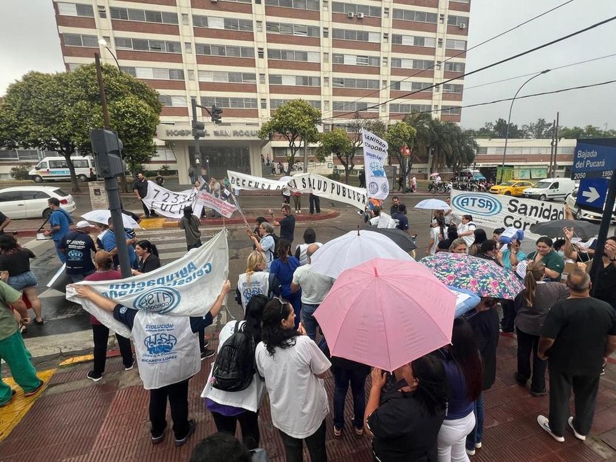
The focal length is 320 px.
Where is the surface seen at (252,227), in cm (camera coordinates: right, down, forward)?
(-234, -14, 1404)

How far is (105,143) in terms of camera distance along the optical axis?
3.99m

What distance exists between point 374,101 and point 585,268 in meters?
40.7

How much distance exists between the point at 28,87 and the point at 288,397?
29.8 m

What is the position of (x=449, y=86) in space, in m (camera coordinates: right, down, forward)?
(19.73, -20.11, 43.87)

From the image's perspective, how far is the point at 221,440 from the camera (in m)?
1.46

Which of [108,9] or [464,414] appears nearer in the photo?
[464,414]

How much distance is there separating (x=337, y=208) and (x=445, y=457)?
1776 centimetres

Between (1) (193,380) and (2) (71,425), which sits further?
(1) (193,380)

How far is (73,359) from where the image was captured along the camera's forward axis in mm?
4997

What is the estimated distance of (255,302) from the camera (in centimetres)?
260

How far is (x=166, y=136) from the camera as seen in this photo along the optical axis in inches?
1195

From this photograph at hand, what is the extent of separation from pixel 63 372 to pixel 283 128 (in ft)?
86.5

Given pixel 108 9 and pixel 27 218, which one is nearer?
pixel 27 218

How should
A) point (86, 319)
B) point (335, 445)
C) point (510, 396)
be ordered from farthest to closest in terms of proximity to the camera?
1. point (86, 319)
2. point (510, 396)
3. point (335, 445)

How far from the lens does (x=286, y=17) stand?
3758cm

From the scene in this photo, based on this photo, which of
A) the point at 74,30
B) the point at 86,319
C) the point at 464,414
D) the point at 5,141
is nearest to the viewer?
the point at 464,414

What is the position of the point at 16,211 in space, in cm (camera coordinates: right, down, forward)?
(-1227, -80, 1449)

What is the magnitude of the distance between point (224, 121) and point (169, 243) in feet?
98.7

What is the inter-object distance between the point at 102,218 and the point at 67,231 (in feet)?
7.58

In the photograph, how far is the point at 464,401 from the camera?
7.16 feet

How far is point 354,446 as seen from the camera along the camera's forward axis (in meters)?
3.18

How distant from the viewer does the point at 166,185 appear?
97.4ft
